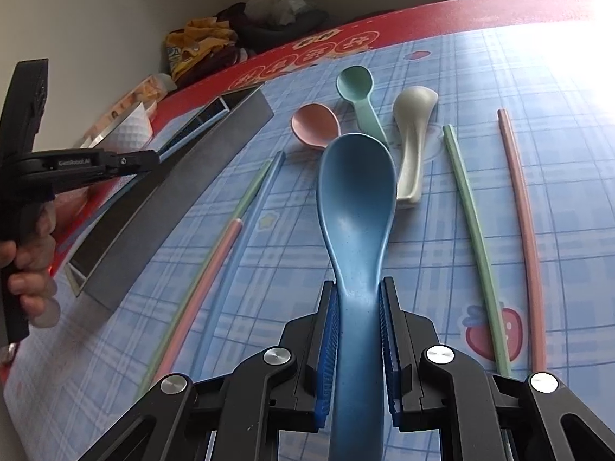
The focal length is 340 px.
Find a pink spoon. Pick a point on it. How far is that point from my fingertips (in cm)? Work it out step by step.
Where the fingertips would meet: pixel (359, 305), depth ≈ 12.9 cm
Pink spoon: pixel (313, 122), depth ≈ 27.6 cm
Ahead = object depth - fingertip depth = 27.6 - 12.9 = 14.7 cm
Right of the fingertips ≈ -3.8 cm
Down from the fingertips ≈ -11.3 cm
Distance = √(ahead² + right² + down²) = √(14.7² + (-3.8)² + (-11.3)²) = 18.9 cm
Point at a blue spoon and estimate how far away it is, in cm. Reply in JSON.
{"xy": [358, 174], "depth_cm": 14.9}
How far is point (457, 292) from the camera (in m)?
0.142
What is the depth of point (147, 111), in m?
0.622
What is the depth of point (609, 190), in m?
0.142
